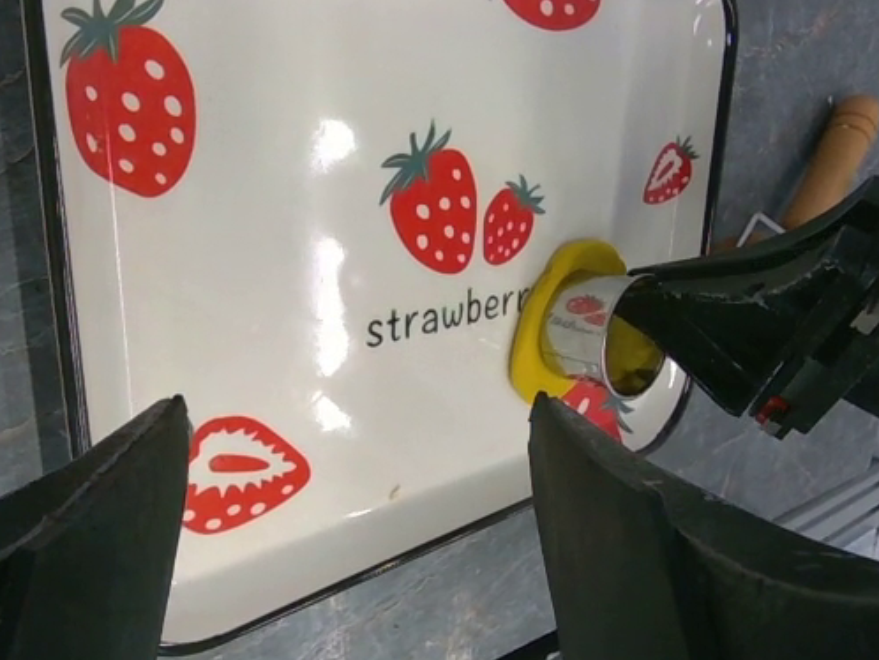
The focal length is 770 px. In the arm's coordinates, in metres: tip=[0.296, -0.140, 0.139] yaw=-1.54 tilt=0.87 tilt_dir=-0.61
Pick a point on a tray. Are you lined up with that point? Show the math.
Tray: pixel (376, 92)
Going straight down, the gripper lands at: (136, 307)
Offset right in the image: about 0.096 m
Offset up in the image: about 0.071 m
Image right, in the arm's axes = (cos(yaw), sin(yaw)) = (cos(-1.54), sin(-1.54)) = (0.031, -1.000)
Image up, in the arm's axes = (-sin(yaw), cos(yaw)) = (1.000, 0.031)
Move = offset right * image right + offset up * image up = 0.096 * (0.031, -1.000) + 0.071 * (1.000, 0.031) = (0.074, -0.094) m
Goal = tip + move = (0.296, -0.140) + (0.074, -0.094) = (0.370, -0.234) m
Distance to move = sqrt(0.074^2 + (-0.094)^2) = 0.120 m
Lined up (within 0.02 m)? 0.120 >= 0.02, so no
